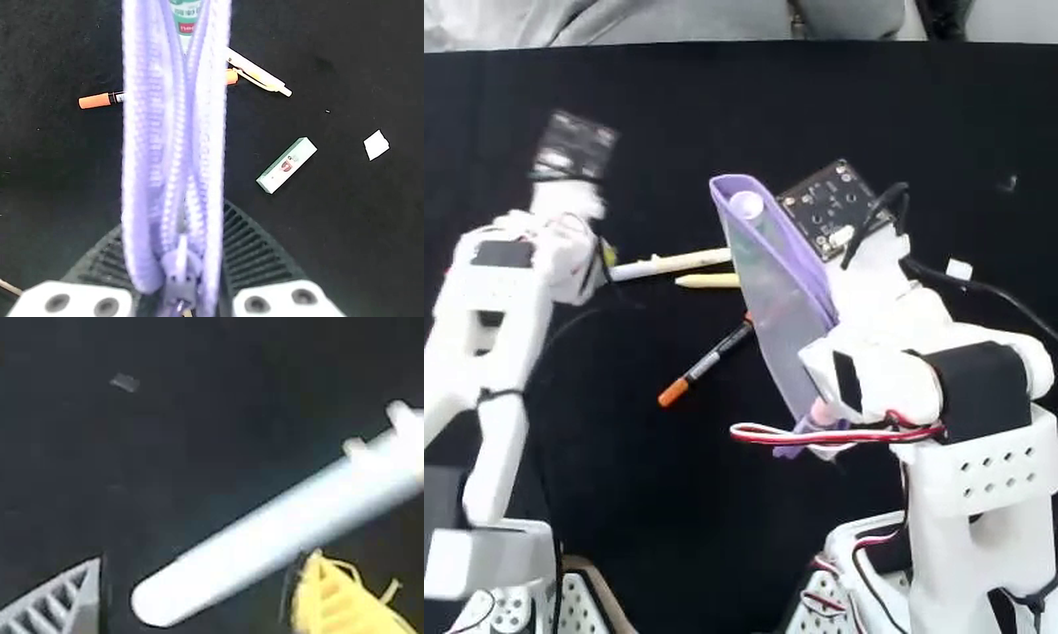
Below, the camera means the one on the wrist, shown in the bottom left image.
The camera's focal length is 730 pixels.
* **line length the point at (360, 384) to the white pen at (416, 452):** 2.1 centimetres.
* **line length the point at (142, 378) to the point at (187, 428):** 1.8 centimetres.
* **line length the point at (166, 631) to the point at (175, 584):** 1.2 centimetres.
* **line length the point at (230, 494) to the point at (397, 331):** 5.8 centimetres.
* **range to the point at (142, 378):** 19.1 centimetres.
